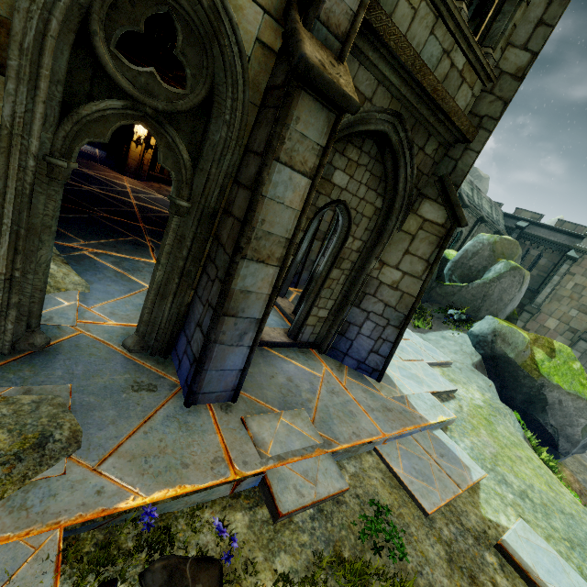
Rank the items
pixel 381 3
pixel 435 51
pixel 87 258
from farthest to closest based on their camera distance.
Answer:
pixel 87 258 > pixel 435 51 > pixel 381 3

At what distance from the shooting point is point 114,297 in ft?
16.5

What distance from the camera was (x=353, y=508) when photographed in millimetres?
3621

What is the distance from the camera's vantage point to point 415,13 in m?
3.66

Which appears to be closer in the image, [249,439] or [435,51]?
[249,439]

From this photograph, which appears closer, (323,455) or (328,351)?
(323,455)

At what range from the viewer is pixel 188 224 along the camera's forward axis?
3.63m

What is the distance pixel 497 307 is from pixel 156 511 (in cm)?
1443

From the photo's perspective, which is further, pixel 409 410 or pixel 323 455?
pixel 409 410

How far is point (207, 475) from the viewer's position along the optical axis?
300 cm

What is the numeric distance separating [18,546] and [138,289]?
13.7 feet

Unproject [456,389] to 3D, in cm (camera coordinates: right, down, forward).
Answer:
(443, 261, 799)

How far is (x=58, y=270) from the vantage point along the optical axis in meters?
4.85

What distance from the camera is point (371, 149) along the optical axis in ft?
15.4

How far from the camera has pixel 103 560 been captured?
7.18ft

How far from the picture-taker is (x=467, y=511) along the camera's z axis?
4391 millimetres

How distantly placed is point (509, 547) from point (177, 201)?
6.21 meters

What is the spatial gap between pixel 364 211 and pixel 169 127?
3404 mm

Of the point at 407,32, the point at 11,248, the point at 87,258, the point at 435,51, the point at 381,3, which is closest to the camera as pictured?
the point at 11,248

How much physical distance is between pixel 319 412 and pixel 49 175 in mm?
4445

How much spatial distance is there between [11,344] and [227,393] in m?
2.46

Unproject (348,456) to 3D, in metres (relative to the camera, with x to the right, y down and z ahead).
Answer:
(0.80, 2.40, 4.32)

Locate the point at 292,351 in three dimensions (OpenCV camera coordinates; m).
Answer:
(-0.03, 1.19, 5.97)
